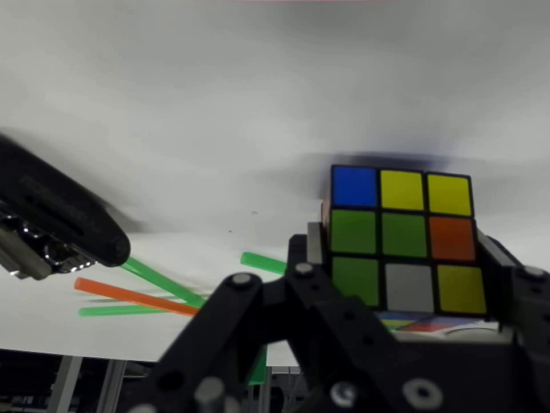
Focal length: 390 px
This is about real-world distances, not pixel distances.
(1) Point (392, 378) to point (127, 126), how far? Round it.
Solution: 13 cm
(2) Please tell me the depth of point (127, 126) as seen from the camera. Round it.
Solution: 15 cm
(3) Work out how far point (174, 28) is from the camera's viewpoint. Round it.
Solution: 11 cm
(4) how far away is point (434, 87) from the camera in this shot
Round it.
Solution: 12 cm
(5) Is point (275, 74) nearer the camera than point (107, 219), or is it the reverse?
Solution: point (275, 74)
